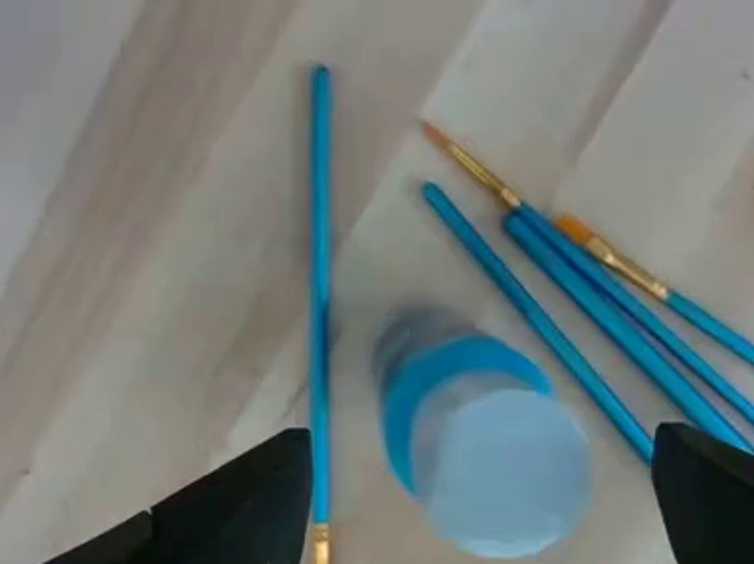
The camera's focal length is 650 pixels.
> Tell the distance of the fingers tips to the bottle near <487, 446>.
17 millimetres
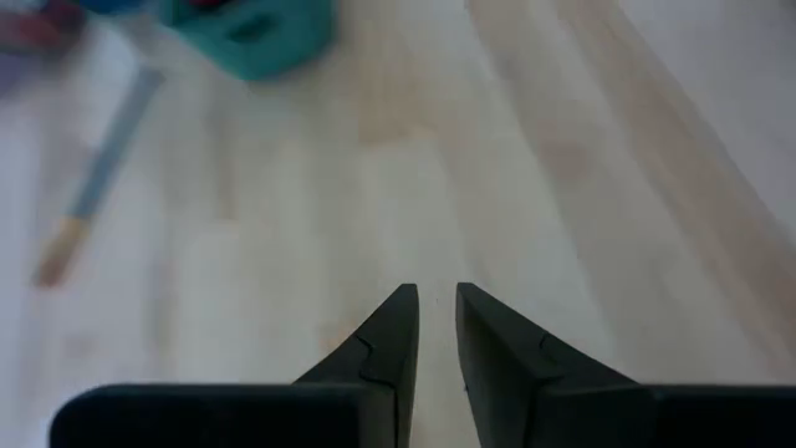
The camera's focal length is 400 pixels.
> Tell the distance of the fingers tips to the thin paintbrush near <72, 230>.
310 millimetres
